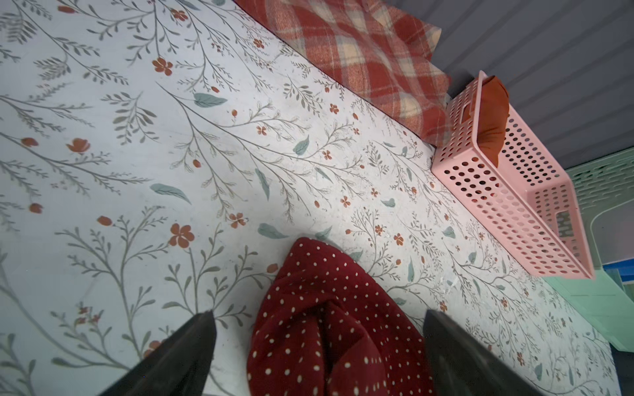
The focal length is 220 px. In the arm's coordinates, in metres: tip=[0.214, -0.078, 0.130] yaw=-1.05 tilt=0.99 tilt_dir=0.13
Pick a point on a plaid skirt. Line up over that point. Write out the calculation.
Plaid skirt: pixel (371, 51)
Going straight down, the gripper lands at: (246, 312)
Gap right in the picture: about 0.146 m
Gap up in the picture: about 0.360 m
Picture right, in the arm's axes = (cos(yaw), sin(yaw)) = (cos(-1.05), sin(-1.05)) = (0.498, -0.867)
Picture up, in the arm's axes = (-sin(yaw), cos(yaw)) = (0.867, 0.498)
Move = gap right * picture right + gap up * picture up = 0.146 * (0.498, -0.867) + 0.360 * (0.867, 0.498) = (0.385, 0.053) m
Target = tip + move = (0.214, -0.078) + (0.385, 0.053) = (0.599, -0.025) m
Length of the move = sqrt(0.385^2 + 0.053^2) = 0.389 m
Lined up before the move (within 0.02 m)? 0.389 >= 0.02, so no
